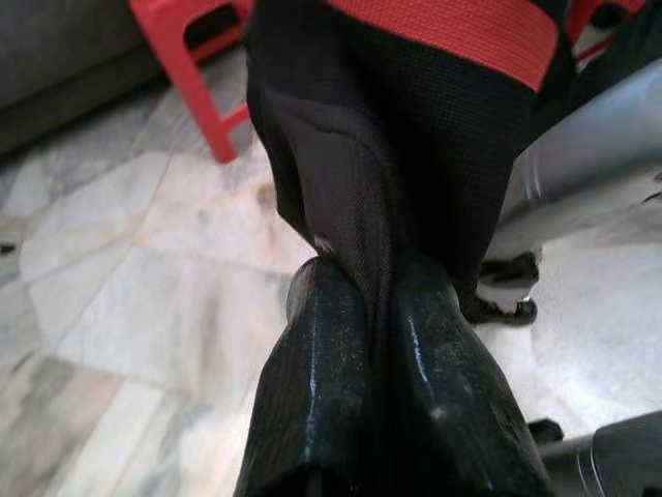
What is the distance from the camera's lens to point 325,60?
97 mm

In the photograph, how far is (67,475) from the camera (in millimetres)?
861

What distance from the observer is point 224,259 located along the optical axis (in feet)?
3.347

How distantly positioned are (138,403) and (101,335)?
19.6cm

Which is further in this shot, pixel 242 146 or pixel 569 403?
pixel 242 146

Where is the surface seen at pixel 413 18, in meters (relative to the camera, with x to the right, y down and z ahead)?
(0.015, -0.043, 0.077)

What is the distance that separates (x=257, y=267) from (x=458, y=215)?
3.059 feet

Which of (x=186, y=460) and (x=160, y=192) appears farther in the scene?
(x=160, y=192)

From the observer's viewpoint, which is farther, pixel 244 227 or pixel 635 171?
pixel 244 227

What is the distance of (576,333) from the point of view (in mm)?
773

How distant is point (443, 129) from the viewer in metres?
0.082

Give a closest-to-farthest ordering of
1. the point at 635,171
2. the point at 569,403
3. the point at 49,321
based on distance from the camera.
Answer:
the point at 635,171
the point at 569,403
the point at 49,321

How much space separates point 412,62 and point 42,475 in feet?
3.695

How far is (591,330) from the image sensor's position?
0.768 metres

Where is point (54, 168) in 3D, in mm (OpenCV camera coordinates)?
(-829, -241, 1232)

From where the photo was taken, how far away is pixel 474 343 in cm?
6.1

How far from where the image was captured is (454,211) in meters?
0.091

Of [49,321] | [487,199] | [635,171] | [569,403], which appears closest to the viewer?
[487,199]

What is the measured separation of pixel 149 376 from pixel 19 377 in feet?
1.087

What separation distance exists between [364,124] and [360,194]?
0.054ft

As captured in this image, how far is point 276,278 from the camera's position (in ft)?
3.213

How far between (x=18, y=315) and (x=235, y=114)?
74.4 centimetres

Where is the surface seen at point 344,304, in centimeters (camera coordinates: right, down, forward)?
(0.2, 0.9, 6.4)
